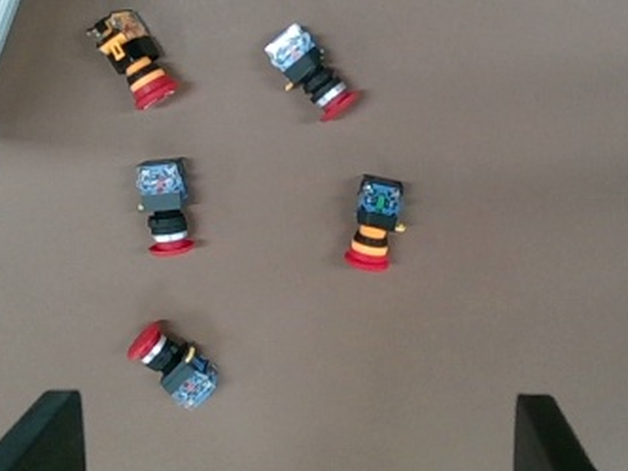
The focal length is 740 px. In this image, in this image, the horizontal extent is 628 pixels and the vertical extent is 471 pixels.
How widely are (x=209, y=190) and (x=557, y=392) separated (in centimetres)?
36.5

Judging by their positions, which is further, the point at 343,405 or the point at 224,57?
the point at 343,405

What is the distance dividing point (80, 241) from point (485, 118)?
0.364 meters

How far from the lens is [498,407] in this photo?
68.5 cm

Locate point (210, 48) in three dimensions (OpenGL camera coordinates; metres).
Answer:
(-0.085, 0.154, -0.594)

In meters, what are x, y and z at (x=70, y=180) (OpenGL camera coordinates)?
(-0.207, 0.048, -0.632)

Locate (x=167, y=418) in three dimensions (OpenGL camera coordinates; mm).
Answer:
(-134, -167, -698)

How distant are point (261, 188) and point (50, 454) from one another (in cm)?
49.2

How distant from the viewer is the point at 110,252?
0.651 m

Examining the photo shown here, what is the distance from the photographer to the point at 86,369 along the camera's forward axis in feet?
2.249

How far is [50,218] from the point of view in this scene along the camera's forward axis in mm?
643

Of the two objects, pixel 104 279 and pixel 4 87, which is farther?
pixel 104 279

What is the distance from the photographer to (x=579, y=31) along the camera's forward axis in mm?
580

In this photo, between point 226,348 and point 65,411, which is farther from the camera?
point 226,348

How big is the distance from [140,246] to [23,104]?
15.4 cm

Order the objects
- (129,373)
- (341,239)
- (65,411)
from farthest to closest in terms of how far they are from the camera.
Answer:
(129,373) > (341,239) > (65,411)

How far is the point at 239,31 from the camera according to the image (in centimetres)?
58.9

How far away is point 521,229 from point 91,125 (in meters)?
0.377

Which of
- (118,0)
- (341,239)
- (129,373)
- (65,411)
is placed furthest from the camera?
(129,373)

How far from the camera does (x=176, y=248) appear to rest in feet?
2.044

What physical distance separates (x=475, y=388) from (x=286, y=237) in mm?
223

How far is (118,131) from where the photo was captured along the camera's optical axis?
2.027 ft

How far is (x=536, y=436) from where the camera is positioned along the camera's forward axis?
13.5 cm
